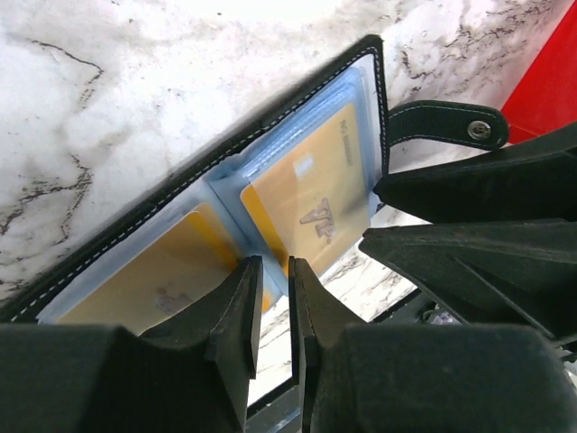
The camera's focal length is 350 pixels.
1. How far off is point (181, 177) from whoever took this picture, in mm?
Depth: 112 millimetres.
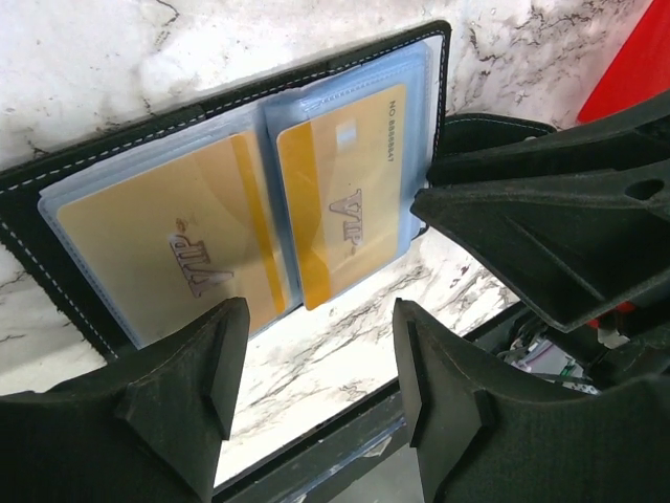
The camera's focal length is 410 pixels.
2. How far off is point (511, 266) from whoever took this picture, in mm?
Depth: 168 millimetres.
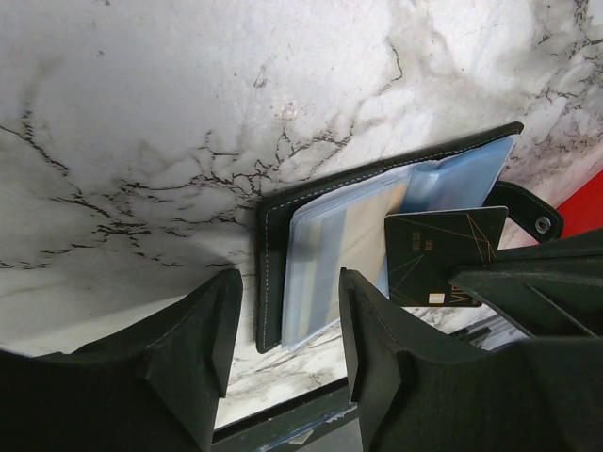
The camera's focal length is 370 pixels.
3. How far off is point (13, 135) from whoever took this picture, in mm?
Depth: 78 millimetres.
